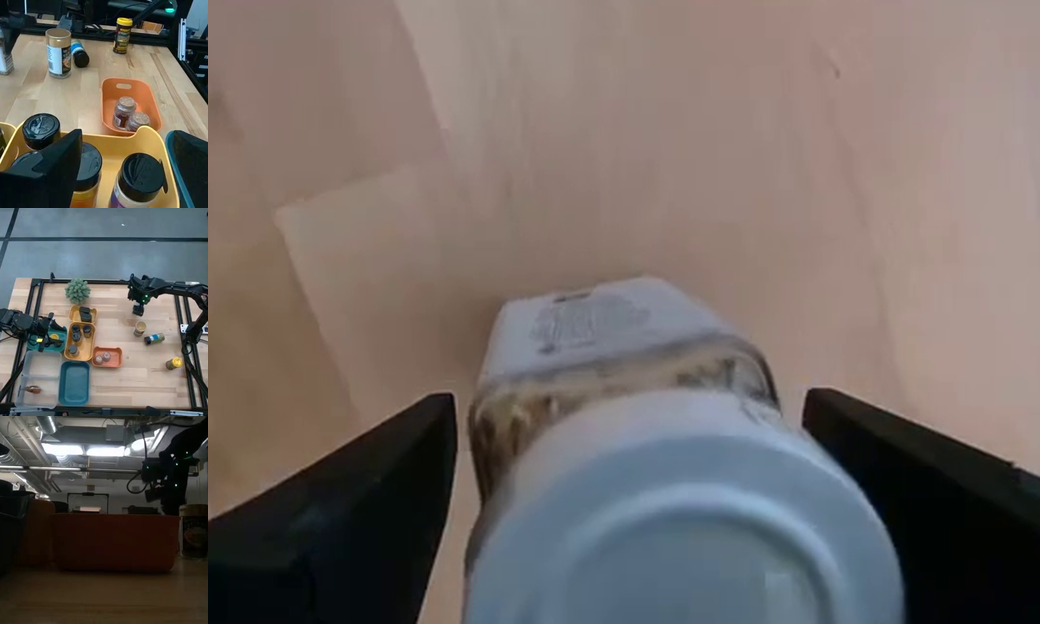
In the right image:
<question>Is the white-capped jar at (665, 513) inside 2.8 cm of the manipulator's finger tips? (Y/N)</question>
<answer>N</answer>
